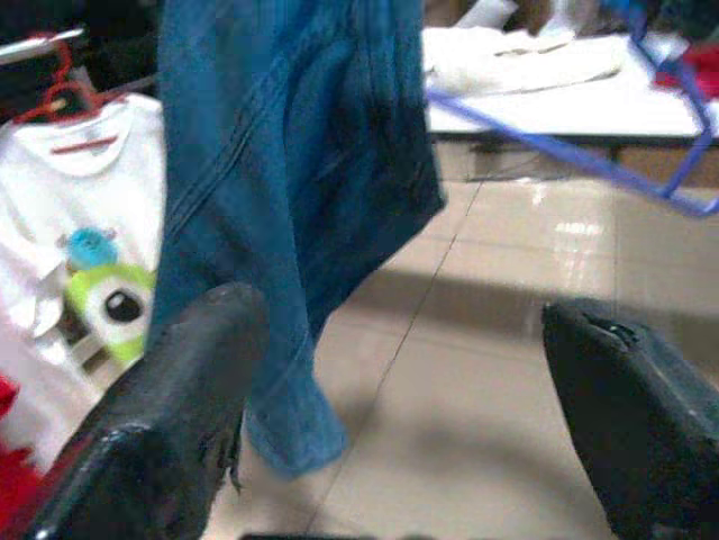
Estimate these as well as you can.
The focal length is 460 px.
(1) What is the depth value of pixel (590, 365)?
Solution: 81 mm.
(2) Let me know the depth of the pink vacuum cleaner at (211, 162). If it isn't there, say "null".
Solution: null
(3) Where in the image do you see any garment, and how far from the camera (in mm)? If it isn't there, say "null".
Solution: (281, 169), 251 mm
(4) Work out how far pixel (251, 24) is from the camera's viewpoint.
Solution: 245 mm.
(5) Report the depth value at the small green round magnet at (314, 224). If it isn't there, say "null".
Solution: null
